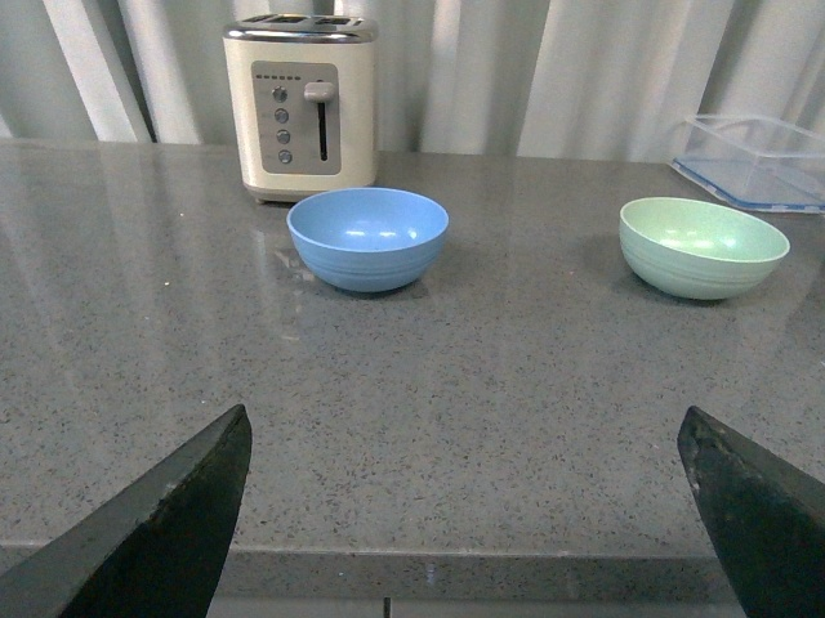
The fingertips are 14.4 cm off the work surface.
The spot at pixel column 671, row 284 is 1.8 cm above the work surface.
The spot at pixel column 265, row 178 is 4.1 cm above the work surface.
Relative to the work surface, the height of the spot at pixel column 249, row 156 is 6.4 cm.
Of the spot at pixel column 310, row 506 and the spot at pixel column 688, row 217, the spot at pixel column 688, row 217 is higher.
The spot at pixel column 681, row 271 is 3.5 cm above the work surface.
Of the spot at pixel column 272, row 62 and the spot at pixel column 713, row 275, the spot at pixel column 272, row 62 is higher.
